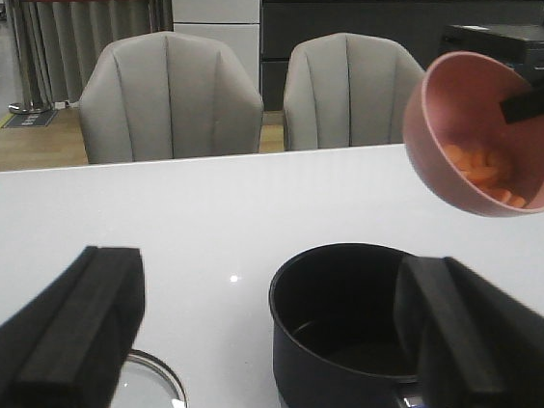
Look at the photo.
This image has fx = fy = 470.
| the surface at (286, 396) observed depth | 39.8cm |
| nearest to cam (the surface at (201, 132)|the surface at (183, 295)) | The surface at (183, 295) |
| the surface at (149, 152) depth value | 131.1cm |
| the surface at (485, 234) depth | 67.1cm |
